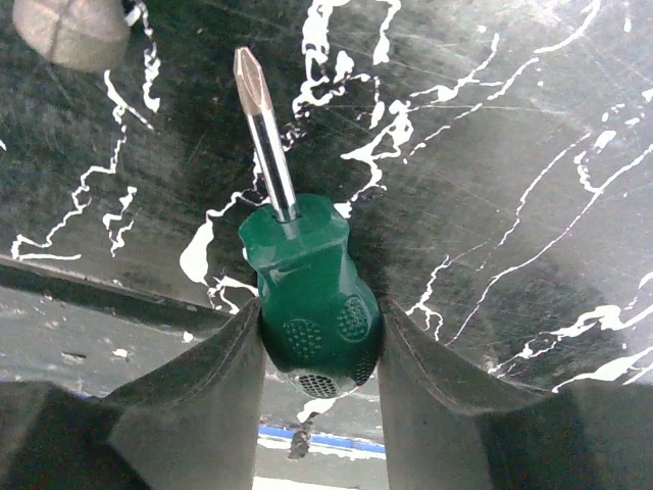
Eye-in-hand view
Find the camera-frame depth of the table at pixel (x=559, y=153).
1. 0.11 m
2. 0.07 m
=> 1
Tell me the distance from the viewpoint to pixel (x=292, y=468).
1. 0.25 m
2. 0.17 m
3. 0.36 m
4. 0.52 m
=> 1
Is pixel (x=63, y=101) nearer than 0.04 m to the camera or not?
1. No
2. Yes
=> 1
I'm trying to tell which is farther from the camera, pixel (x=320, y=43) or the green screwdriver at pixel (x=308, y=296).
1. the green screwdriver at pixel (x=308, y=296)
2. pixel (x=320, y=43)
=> 1
